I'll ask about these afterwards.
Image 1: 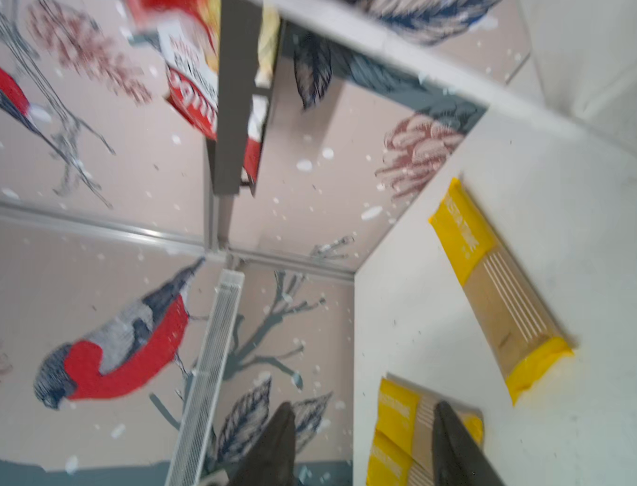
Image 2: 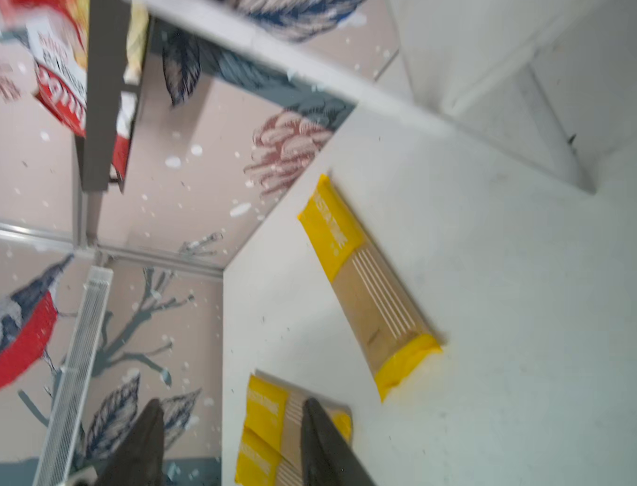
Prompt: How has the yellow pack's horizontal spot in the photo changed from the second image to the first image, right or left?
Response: right

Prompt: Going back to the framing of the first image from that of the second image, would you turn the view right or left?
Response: left

